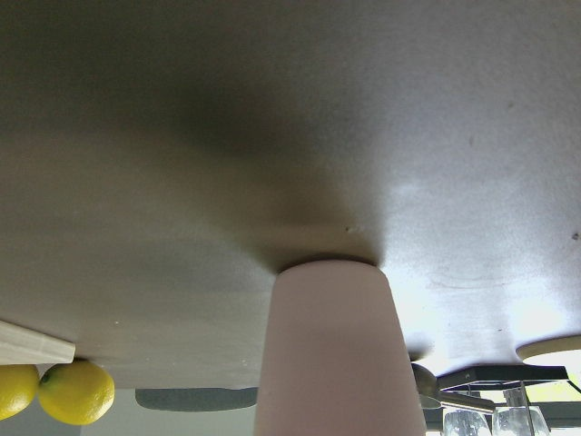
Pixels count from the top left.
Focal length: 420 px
Calculate the distance from the spot at pixel (509, 278) to the spot at pixel (243, 357). [cm] ~32.5cm
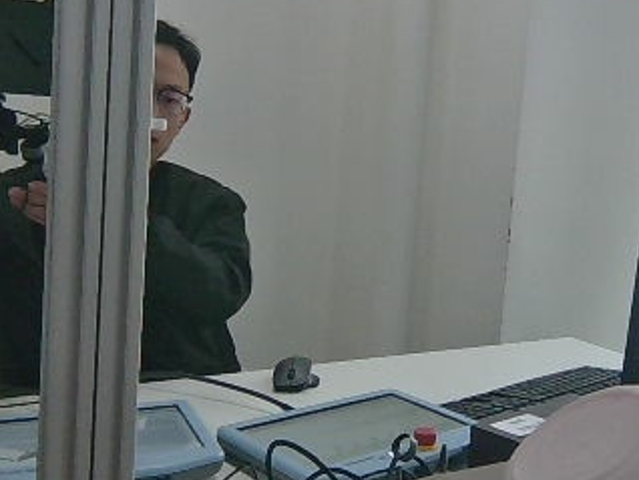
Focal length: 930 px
Calculate the distance from the spot at pixel (501, 233) to the spot at pixel (605, 57). [cm] ~60.9cm
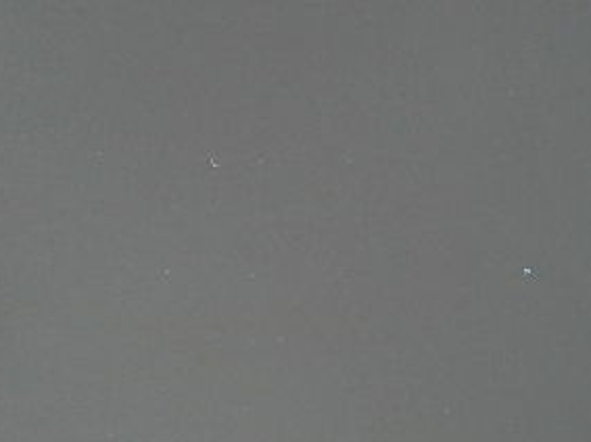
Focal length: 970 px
Calculate the distance from the spot at pixel (466, 13) to the spot at pixel (74, 69). [cm] ~14.0cm
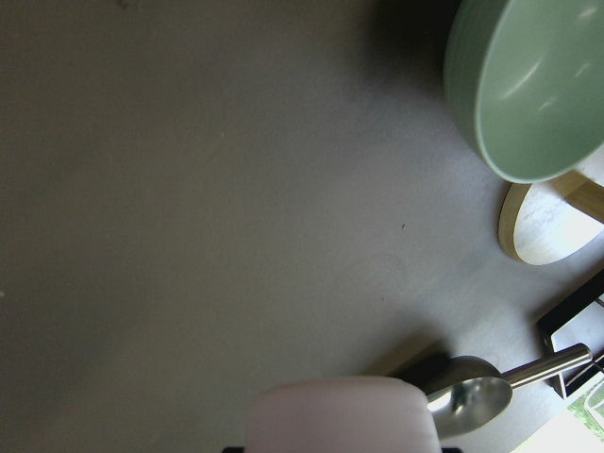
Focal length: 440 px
Calculate the distance from the spot at pixel (24, 87) to the spot at pixel (31, 268). [cm] ~8.4cm
